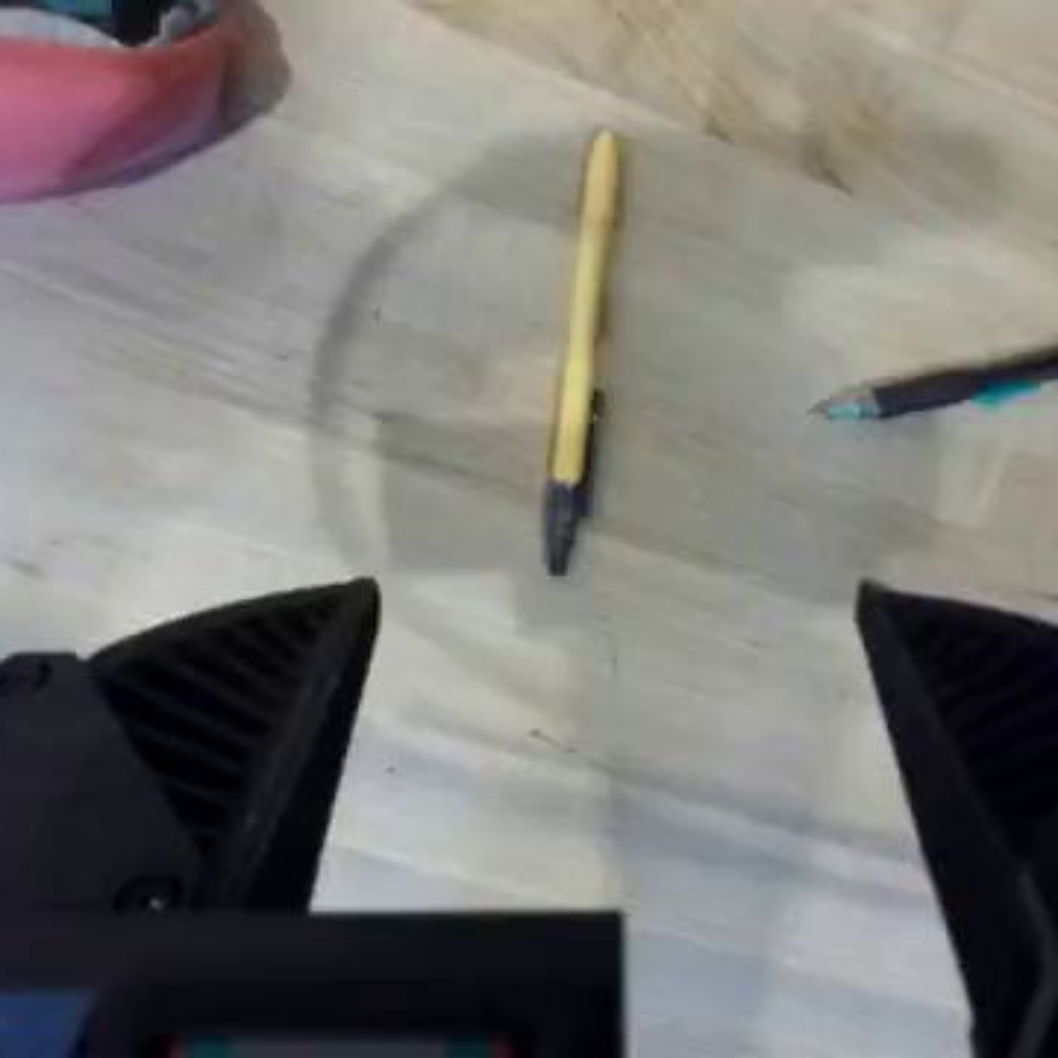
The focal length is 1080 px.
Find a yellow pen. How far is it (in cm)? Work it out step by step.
Location: (577, 401)
Edges: (557, 574), (612, 134)
Apparent size = √((612 - 557)² + (574 - 134)²) = 443 px
True size ≈ 14.7 cm
Depth = focal length · true size / apparent size = 1080 · 14.7 / 443 = 35.8 cm
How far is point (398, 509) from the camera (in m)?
0.370
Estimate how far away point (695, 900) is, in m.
0.422
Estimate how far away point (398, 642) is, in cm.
38.2
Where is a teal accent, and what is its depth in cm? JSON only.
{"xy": [1009, 392], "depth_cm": 37.2}
